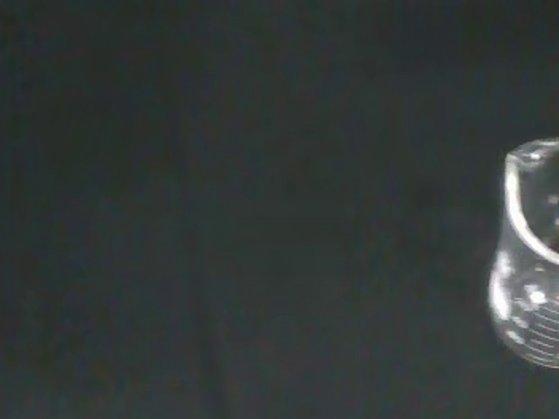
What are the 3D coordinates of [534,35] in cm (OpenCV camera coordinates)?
(12.4, -8.5, 47.7)

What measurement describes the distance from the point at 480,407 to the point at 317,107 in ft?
0.53

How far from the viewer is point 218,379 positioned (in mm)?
386

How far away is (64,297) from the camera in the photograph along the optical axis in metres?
0.41

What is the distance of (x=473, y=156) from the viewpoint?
438 millimetres

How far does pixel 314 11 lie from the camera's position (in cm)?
49.7

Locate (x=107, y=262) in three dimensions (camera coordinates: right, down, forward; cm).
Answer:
(-7.5, 2.3, 42.1)

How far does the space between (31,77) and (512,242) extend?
0.26 meters

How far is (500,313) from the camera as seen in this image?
379mm

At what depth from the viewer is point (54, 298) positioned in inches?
16.21

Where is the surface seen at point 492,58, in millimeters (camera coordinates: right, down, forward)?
(103, -73, 471)

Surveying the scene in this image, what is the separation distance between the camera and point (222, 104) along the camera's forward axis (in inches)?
18.37

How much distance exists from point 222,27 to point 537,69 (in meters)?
0.16

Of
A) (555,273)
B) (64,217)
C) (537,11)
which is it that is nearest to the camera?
(555,273)

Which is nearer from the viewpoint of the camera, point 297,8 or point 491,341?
point 491,341

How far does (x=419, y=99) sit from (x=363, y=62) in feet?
0.12

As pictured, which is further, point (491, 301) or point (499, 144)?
point (499, 144)

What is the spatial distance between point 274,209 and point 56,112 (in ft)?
0.41

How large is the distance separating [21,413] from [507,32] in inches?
11.29

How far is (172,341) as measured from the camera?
39.7 cm

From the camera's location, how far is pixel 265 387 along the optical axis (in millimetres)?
382

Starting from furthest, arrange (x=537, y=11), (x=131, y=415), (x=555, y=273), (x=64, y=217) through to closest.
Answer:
(x=537, y=11) → (x=64, y=217) → (x=131, y=415) → (x=555, y=273)

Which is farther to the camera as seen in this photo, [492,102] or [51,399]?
[492,102]
